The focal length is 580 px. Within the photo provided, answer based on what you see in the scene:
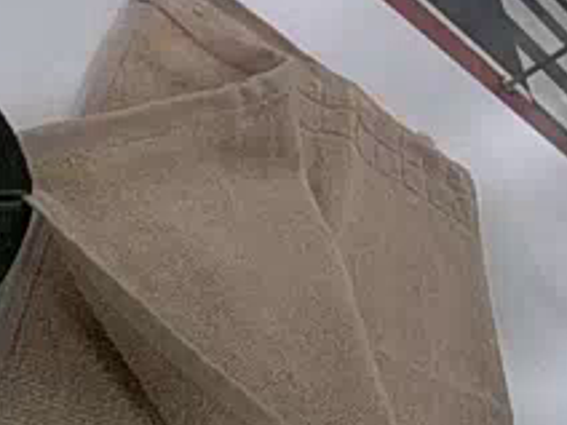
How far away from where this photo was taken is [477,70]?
11.053ft

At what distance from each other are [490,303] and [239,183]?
254mm

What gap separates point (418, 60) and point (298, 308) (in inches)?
14.74

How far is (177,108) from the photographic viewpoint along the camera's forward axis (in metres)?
0.289

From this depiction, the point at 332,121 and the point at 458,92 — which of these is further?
the point at 458,92

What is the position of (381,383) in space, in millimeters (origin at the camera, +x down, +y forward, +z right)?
(91, 316, 51)

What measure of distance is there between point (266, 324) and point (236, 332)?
1.9 cm

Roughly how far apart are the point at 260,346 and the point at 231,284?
0.105 ft

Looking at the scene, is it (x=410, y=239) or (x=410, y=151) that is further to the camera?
(x=410, y=151)

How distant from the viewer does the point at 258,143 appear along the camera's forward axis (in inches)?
12.70

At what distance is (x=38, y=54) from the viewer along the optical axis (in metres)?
0.270

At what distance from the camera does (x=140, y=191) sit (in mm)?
265

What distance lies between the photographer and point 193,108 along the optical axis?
0.972 feet

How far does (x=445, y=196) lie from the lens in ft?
1.604

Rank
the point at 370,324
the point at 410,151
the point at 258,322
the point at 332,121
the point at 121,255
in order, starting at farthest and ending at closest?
the point at 410,151 > the point at 332,121 > the point at 370,324 > the point at 258,322 > the point at 121,255

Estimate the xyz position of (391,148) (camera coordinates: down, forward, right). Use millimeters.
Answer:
(-50, 461, 83)

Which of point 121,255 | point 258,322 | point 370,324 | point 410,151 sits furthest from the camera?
point 410,151

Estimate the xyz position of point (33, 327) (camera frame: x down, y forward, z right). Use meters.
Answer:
(0.044, 0.212, -0.095)

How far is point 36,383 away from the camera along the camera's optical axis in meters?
0.204

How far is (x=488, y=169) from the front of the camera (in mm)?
580

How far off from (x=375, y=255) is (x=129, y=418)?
0.683 feet

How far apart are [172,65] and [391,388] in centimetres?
22.2

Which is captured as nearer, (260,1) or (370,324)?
(370,324)
